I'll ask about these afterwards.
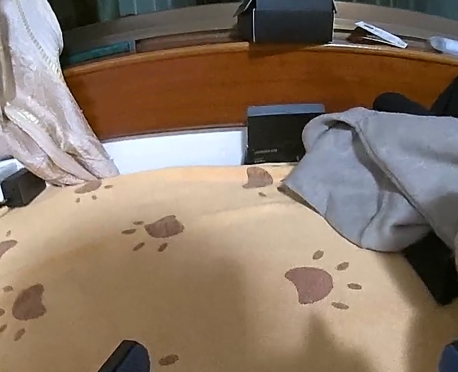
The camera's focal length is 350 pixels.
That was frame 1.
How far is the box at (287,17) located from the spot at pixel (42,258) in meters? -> 0.37
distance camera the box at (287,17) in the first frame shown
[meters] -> 0.36
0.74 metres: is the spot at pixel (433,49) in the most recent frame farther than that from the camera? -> No.
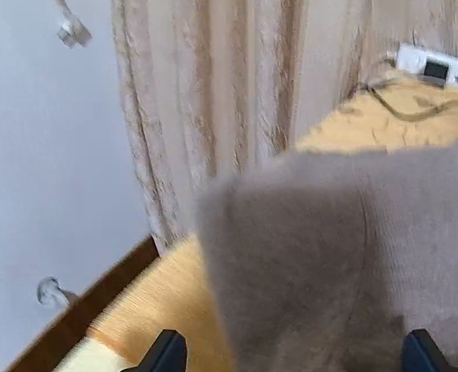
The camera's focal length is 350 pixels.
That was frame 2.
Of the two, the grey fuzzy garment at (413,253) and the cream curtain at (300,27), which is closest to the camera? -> grey fuzzy garment
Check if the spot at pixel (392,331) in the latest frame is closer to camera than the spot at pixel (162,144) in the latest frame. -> Yes.
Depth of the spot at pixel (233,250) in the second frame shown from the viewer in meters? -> 0.15
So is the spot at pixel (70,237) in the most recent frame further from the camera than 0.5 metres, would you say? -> Yes.
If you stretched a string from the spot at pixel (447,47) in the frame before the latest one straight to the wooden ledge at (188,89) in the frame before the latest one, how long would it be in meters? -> 0.38
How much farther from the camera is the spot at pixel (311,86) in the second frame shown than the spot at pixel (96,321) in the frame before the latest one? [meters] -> 0.36
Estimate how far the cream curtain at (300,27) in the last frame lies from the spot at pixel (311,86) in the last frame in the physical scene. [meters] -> 0.11
